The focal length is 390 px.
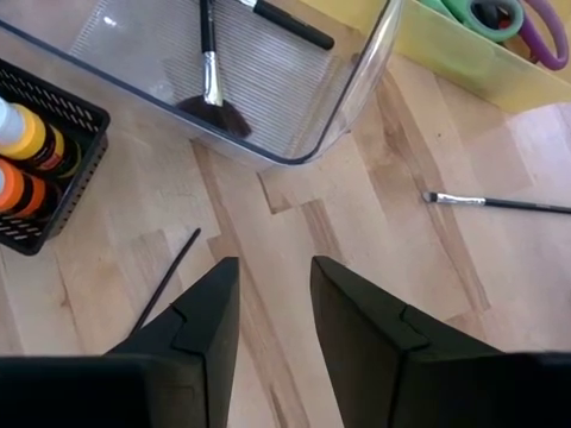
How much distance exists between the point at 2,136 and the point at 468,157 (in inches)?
13.75

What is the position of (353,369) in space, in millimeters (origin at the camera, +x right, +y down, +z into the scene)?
(13, 30, 78)

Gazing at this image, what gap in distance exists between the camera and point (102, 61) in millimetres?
315

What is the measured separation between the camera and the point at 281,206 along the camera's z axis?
323 mm

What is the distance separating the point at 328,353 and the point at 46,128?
0.802 feet

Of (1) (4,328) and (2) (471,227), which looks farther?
(2) (471,227)

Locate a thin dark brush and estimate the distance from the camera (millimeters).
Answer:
(165,279), 303 millimeters

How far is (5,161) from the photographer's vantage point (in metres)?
0.236

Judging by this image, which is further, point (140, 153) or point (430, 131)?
point (430, 131)

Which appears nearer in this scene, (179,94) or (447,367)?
(447,367)

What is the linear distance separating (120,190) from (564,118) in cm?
38.9

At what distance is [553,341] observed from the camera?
34.1 centimetres

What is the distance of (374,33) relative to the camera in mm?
239

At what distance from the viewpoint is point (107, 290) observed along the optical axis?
298mm

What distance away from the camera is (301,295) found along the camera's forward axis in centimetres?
31.8

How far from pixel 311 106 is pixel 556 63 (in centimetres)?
20.3

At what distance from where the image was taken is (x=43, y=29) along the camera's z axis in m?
0.311

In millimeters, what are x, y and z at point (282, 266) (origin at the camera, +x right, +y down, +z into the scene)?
(-3, 43, 318)
